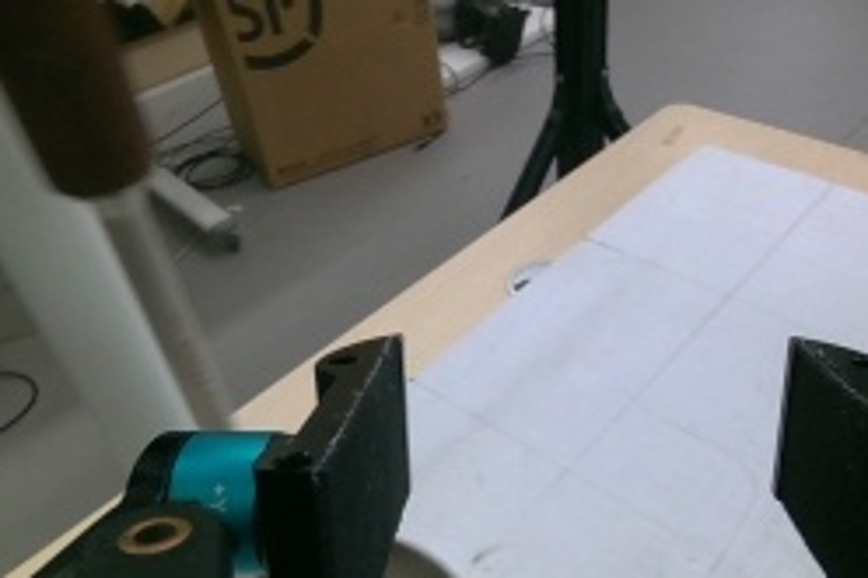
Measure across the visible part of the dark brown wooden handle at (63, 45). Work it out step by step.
True size ≈ 1.5 cm
Opposite edges: (1, 77), (107, 23)
Size in the image = sqrt((107 - 1)^2 + (77 - 23)^2) = 119 px
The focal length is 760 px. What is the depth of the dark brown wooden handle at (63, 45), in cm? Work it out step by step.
Depth = focal length * true size / size in the image = 760 * 1.5 / 119 = 9.6 cm
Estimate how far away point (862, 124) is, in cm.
207.9
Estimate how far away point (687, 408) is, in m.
0.48
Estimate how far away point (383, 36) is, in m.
1.86
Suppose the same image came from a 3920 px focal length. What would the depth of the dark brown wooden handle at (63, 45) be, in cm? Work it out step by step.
Depth = focal length * true size / size in the image = 3920 * 1.5 / 119 = 49.4 cm
